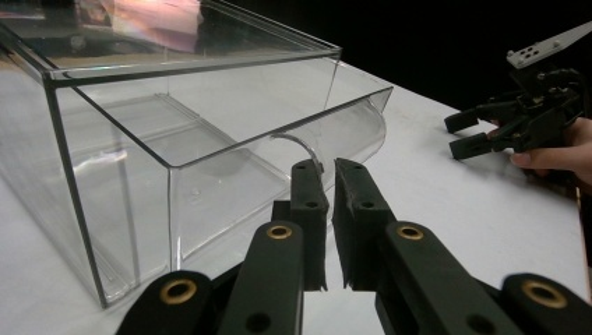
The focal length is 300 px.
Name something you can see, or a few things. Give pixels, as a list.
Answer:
- box (173, 117)
- thin curved clear handle (298, 140)

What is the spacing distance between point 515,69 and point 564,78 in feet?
0.15

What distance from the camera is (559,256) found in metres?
0.26

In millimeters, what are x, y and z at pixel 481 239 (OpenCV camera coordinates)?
(155, 60, 252)

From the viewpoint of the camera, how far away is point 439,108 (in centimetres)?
52.7

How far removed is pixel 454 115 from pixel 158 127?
382 millimetres

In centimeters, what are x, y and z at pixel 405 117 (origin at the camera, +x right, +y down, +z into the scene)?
(16.2, -7.4, 44.7)

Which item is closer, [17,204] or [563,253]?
[17,204]

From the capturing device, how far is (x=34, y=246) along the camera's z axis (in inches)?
6.22

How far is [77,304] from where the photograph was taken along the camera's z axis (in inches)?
5.52

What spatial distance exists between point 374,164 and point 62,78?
0.27 metres

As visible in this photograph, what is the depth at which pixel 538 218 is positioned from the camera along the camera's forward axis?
0.986ft

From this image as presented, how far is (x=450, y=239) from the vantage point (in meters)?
0.24

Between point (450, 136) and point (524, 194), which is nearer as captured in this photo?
point (524, 194)

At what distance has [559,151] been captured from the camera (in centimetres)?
32.2

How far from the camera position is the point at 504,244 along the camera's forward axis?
0.25 m

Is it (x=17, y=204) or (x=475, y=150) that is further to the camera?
(x=475, y=150)

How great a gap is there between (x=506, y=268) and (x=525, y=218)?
9.6 centimetres
